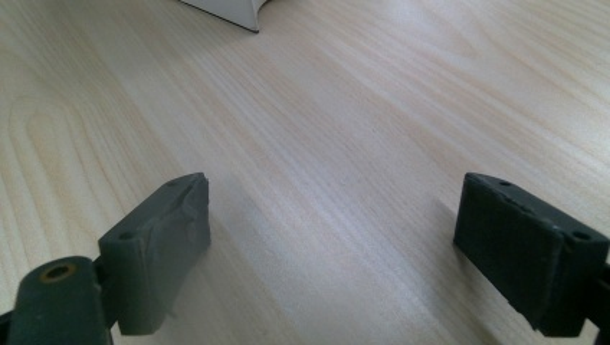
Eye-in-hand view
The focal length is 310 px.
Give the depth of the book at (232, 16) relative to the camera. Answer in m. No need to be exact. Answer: It's 0.15 meters away.
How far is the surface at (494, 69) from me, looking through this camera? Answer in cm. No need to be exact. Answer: About 14 centimeters.
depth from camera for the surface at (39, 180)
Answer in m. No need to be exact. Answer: Its depth is about 0.12 meters.
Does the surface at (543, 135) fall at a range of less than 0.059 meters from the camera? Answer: no
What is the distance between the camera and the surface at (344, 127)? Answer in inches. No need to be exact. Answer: Looks like 5 inches.
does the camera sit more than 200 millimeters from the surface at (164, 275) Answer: no
